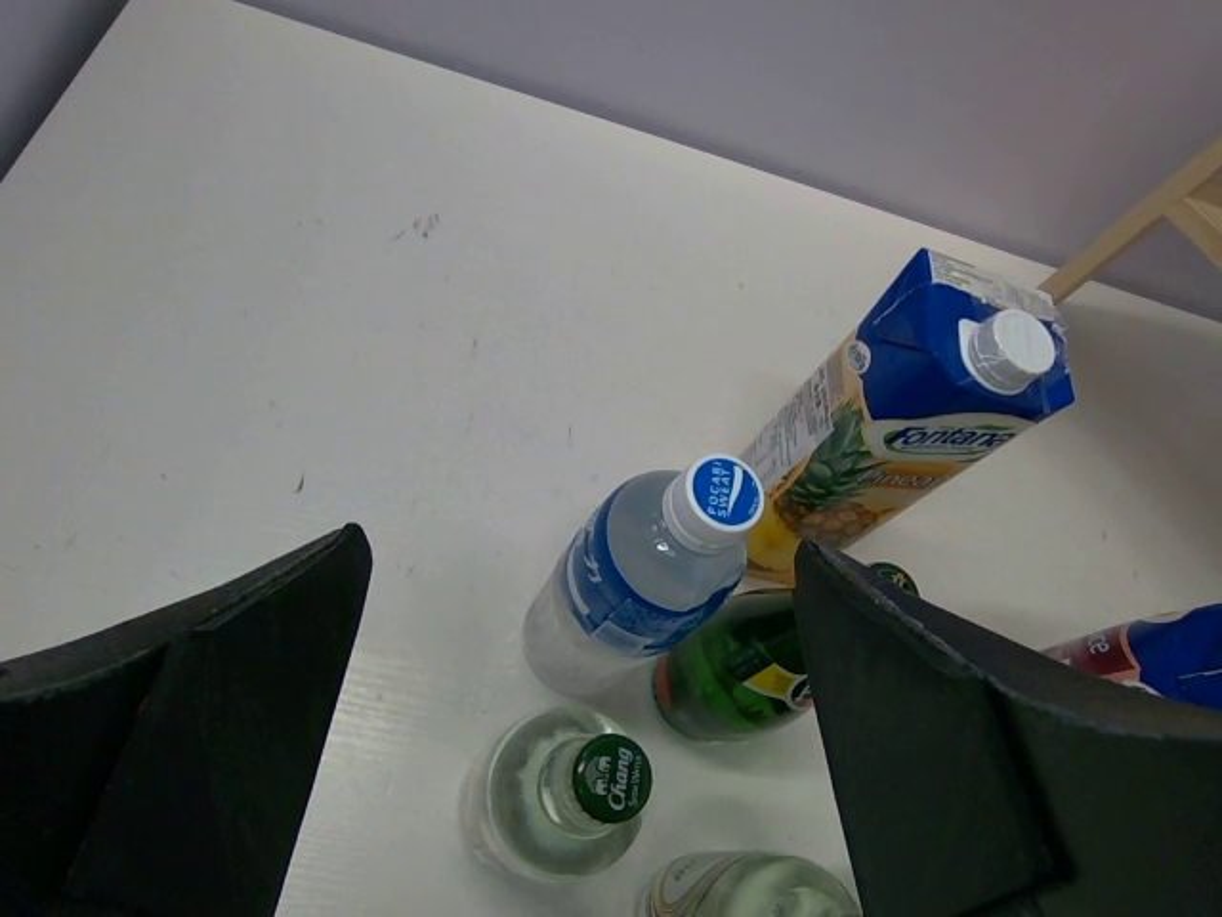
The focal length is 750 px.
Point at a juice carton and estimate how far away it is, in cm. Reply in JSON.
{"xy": [951, 363], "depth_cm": 29.0}
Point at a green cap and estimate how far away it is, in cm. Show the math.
Location: (613, 774)
Edge pixels: (573, 778), (650, 778)
Apparent span = 650 − 573 = 77 px
Physical span ≈ 2.5 cm
Distance = focal length × physical span / apparent span = 750 × 2.5 / 77 = 24.4 cm
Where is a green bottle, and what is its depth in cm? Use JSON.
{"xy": [732, 682], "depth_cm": 34.4}
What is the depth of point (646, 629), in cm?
29.6
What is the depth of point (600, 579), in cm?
29.3
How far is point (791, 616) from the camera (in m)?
0.326
